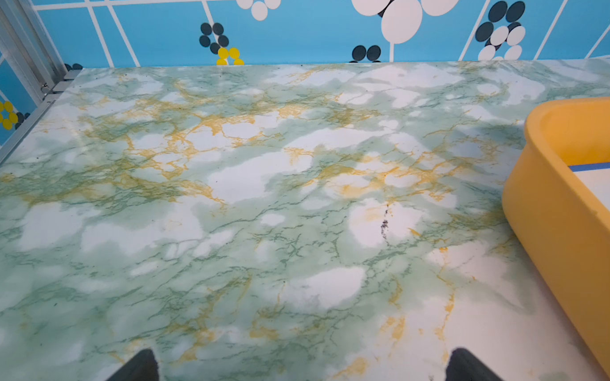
lens-to-point at (515, 39) distance: 45 centimetres
sensor-to-point at (336, 155) distance: 28 centimetres
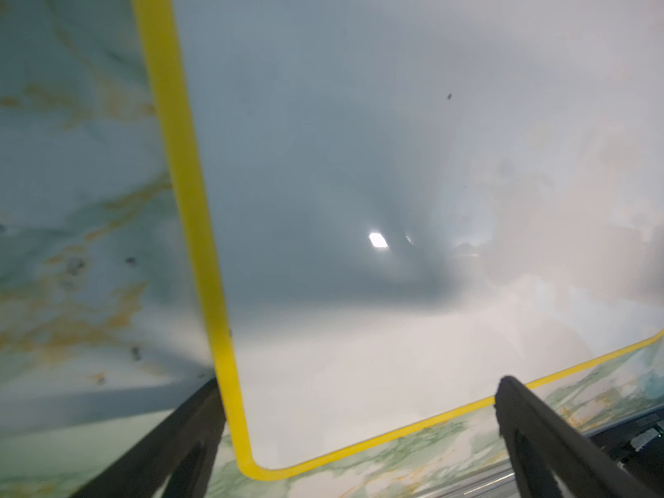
lens-to-point at (457, 91) distance: 6 centimetres
sensor-to-point at (421, 99) distance: 6 centimetres
